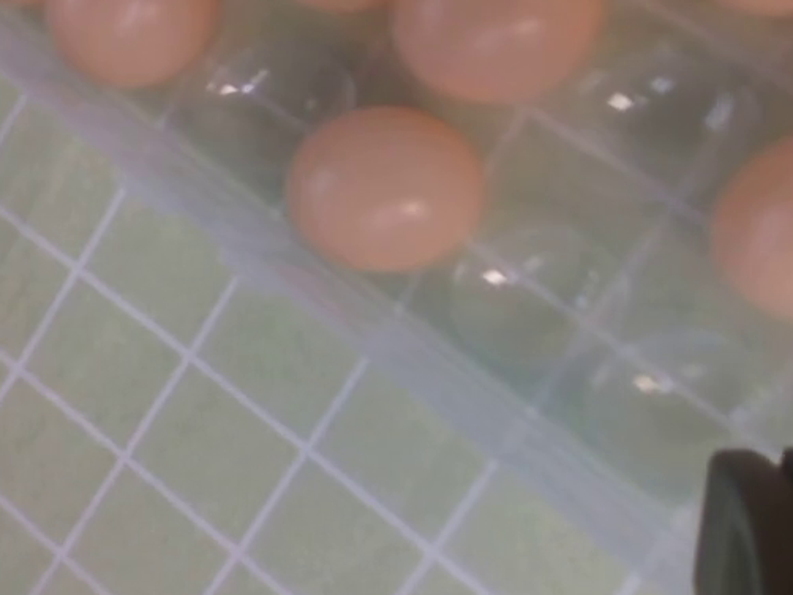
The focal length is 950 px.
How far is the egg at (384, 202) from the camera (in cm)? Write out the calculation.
True size ~ 4.1 cm
Edge pixels: (384, 108), (384, 270)
Size in pixels = 270 - 108 = 162 px
Depth = focal length * true size / size in pixels = 950 * 4.1 / 162 = 24.0 cm
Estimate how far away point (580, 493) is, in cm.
27.1
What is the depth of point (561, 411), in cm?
27.2
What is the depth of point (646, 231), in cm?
26.0
